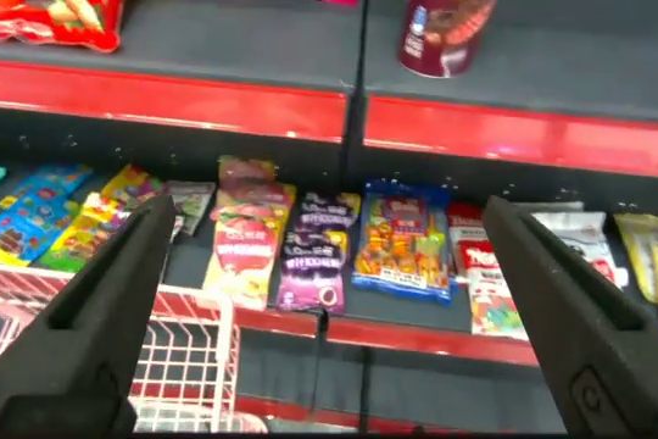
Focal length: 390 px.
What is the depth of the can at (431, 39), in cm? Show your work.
Actual size ≈ 6.0 cm
Edges: (401, 39), (478, 39)
Apparent size = 478 − 401 = 77 px
Distance from the camera = focal length × actual size ÷ apparent size = 390 × 6.0 ÷ 77 = 30.4 cm
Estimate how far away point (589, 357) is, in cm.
7.9
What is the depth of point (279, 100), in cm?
31.5
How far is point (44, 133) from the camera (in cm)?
76.8
